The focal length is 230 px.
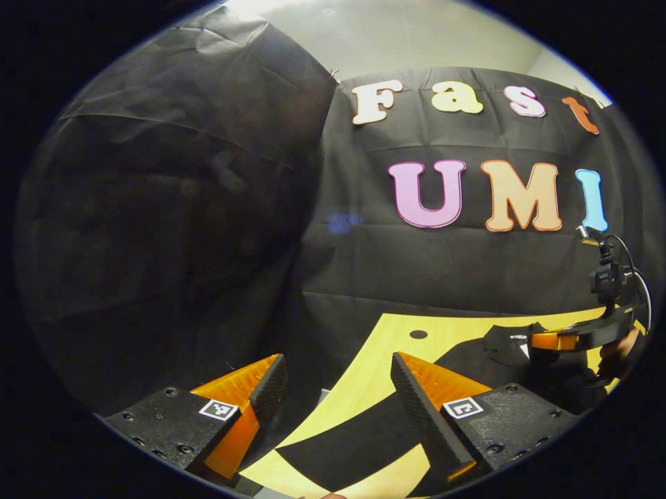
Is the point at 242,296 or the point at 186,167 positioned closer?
the point at 186,167

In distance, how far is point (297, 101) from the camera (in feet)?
2.165

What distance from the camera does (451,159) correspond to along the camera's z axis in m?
0.692

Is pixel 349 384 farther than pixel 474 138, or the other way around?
pixel 474 138

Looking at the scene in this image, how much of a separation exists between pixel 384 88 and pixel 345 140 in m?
0.402

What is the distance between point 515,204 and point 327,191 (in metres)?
0.801

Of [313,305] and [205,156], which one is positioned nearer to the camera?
[205,156]

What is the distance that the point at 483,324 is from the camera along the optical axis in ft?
1.717

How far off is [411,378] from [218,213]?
0.521 metres

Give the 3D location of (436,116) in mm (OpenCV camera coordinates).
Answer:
(431, -639, 689)

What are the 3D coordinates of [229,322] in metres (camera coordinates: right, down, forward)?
(-0.283, 0.226, 0.525)

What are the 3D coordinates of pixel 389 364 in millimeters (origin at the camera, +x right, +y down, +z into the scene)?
(123, 287, 412)

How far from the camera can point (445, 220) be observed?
738mm

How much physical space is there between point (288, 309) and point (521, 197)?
106.9 centimetres

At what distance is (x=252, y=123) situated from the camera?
1.616 feet

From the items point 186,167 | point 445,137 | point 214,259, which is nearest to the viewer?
point 186,167

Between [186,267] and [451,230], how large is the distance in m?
0.836

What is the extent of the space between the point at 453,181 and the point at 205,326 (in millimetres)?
949

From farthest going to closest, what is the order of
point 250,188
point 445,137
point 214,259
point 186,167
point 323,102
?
point 323,102
point 445,137
point 250,188
point 214,259
point 186,167

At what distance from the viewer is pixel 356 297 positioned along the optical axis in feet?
3.130

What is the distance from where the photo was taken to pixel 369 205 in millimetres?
899

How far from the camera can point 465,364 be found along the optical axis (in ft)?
1.130

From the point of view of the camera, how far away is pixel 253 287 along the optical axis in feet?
2.085
